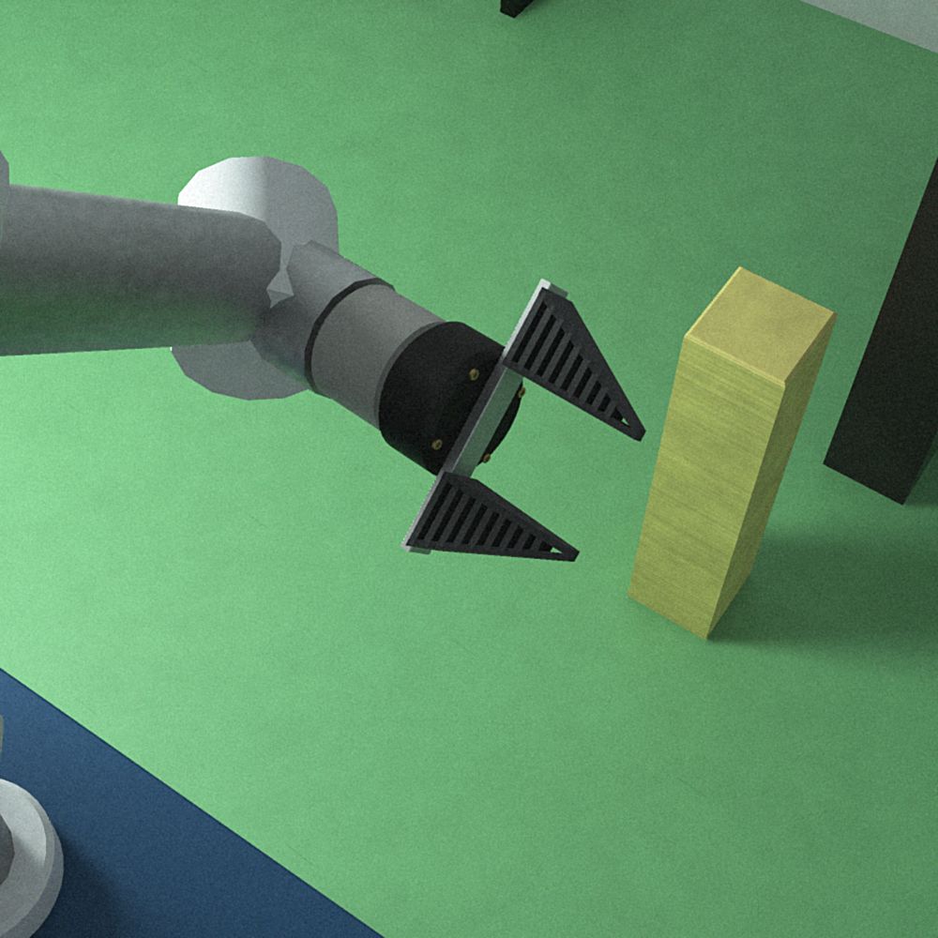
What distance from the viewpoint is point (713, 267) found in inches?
88.20

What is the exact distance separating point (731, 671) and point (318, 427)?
25.73 inches

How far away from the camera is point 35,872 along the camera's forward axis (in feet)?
2.811

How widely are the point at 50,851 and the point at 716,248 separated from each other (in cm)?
163.4

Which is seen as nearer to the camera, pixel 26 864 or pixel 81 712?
pixel 26 864

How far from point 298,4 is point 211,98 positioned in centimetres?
28.4

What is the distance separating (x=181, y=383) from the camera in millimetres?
2084

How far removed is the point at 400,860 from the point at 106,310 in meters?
1.243

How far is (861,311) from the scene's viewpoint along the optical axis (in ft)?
7.202

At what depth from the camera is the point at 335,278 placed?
674 mm

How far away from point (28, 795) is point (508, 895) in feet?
2.898

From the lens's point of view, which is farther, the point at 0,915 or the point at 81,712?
the point at 81,712

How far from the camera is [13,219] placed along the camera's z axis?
0.496 metres

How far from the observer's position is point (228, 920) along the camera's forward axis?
34.58 inches

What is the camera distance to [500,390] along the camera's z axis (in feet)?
2.101

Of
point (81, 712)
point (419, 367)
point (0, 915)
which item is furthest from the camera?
point (81, 712)

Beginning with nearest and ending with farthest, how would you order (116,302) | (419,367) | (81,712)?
(116,302) → (419,367) → (81,712)

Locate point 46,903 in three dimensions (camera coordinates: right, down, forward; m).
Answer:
(-0.249, 0.256, 0.865)

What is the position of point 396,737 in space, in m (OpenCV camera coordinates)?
(-0.088, 0.324, 1.773)

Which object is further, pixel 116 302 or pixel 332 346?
pixel 332 346

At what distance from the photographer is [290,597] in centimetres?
188.3

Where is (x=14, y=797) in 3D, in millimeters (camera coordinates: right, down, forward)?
(-273, 197, 883)

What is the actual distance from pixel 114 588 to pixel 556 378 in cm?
136.4
